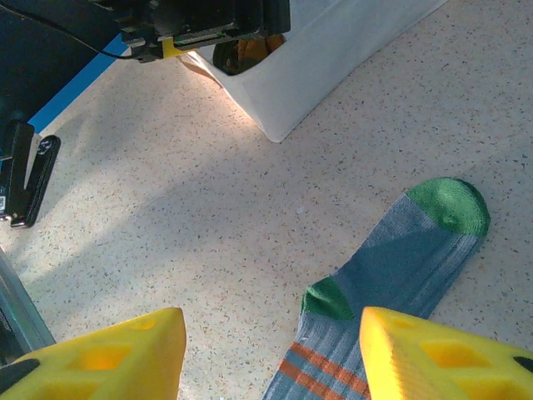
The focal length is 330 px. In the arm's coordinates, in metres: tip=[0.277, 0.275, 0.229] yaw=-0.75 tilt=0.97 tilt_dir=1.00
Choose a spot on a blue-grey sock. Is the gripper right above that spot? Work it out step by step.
Blue-grey sock: at (400, 267)
Where the gripper would land: (337, 357)
Offset right in the picture ≈ 0.062 m
Offset up in the picture ≈ 0.071 m
Picture right, in the arm's axes = (cos(yaw), sin(yaw)) = (cos(-0.75), sin(-0.75)) = (0.732, -0.682)
Picture up, in the arm's axes = (-sin(yaw), cos(yaw)) = (0.682, 0.732)
Move = offset right * picture right + offset up * picture up = 0.062 * (0.732, -0.682) + 0.071 * (0.682, 0.732) = (0.094, 0.010) m
Goal = tip + move = (0.277, 0.275) + (0.094, 0.010) = (0.371, 0.285) m
Length of the move = sqrt(0.094^2 + 0.010^2) = 0.095 m
Lined up (within 0.02 m)? 0.095 >= 0.02, so no
